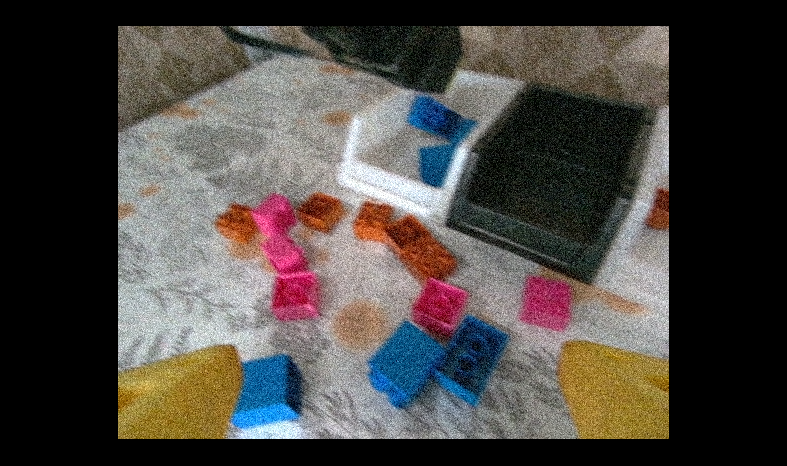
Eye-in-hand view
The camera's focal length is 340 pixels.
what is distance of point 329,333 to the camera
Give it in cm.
26.0
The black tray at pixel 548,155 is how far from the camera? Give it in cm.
37.5
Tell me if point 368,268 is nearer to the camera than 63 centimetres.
yep
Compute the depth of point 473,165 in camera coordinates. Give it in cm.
27.3
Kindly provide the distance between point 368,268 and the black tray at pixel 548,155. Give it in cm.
24.1
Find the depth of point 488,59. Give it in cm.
47.8
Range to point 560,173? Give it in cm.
36.0
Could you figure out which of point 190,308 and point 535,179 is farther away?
point 535,179
